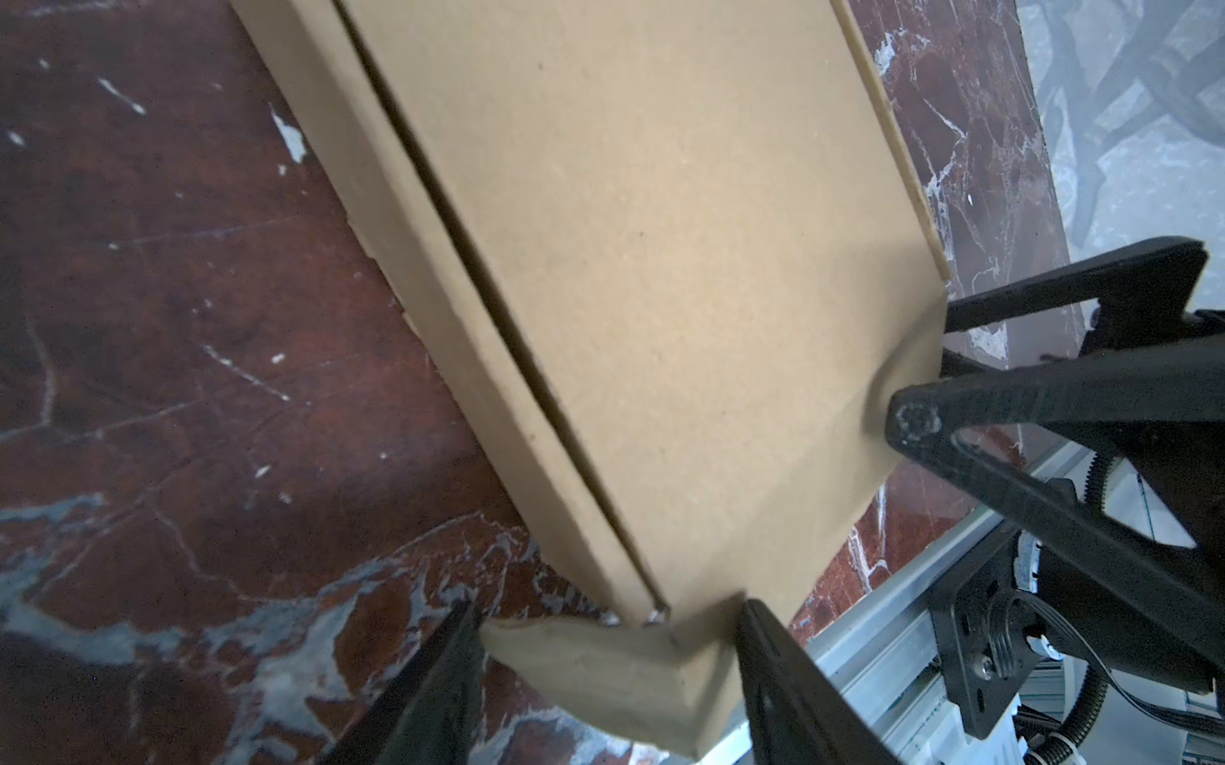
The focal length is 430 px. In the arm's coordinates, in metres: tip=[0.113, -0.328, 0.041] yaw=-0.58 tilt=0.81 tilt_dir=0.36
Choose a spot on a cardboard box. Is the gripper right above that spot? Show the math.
Cardboard box: pixel (627, 187)
Spot straight below the gripper: (552, 585)
Gap right in the picture ≈ -0.008 m (measured parallel to the ground, though from here the point appears right of the landing spot)
Gap up in the picture ≈ 0.085 m
Picture right, in the arm's axes = (cos(yaw), sin(yaw)) = (cos(-0.58), sin(-0.58)) = (0.836, -0.548)
Picture up, in the arm's axes = (-sin(yaw), cos(yaw)) = (0.548, 0.836)
Move = gap right × picture right + gap up × picture up = -0.008 × (0.836, -0.548) + 0.085 × (0.548, 0.836) = (0.040, 0.075) m
Goal = tip + move = (0.113, -0.328) + (0.040, 0.075) = (0.153, -0.253) m
Distance to move = √(0.040² + 0.075²) = 0.085 m
Lined up (within 0.02 m)? 0.085 ≥ 0.02, so no
